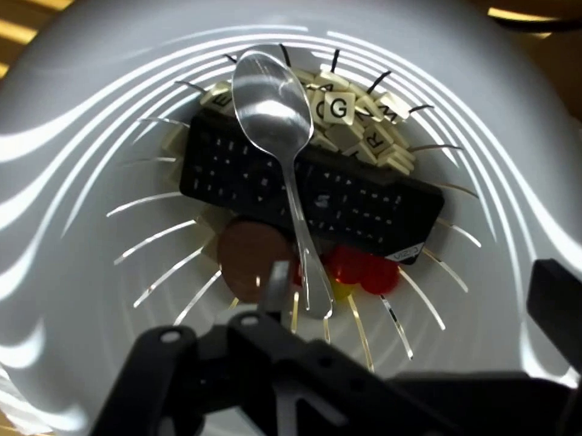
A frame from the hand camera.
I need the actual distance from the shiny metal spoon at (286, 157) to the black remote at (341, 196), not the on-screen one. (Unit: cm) My estimate is 4.2 cm.
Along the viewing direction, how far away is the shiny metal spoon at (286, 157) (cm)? Depth: 26.3 cm.
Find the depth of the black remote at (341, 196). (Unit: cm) It's roughly 27.3 cm from the lens.
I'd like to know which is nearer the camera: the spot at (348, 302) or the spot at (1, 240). The spot at (1, 240) sits closer.
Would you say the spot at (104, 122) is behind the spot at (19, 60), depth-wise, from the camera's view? Yes
